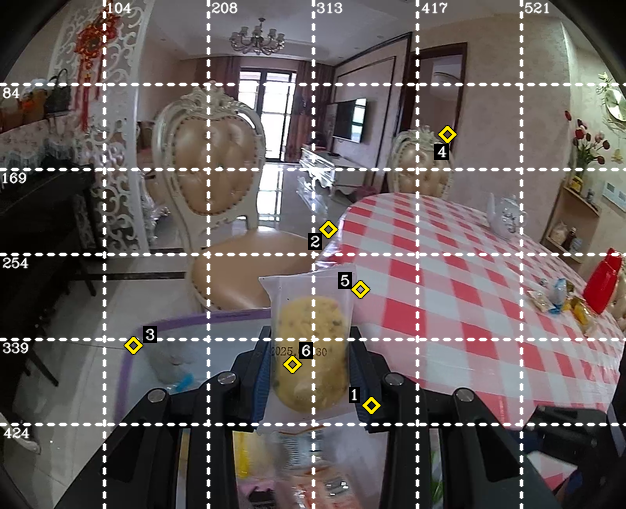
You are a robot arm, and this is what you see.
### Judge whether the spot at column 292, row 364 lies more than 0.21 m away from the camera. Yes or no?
no

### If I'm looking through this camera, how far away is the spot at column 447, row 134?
~1.661 m

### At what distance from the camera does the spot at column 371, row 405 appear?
~0.067 m

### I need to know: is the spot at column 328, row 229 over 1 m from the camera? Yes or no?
yes

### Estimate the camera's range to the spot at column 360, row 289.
~0.299 m

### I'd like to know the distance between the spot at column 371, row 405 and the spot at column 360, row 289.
~0.237 m

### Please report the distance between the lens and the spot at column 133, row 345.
~0.190 m

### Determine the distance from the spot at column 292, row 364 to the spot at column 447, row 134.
~2.362 m

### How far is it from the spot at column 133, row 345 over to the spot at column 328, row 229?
~2.277 m

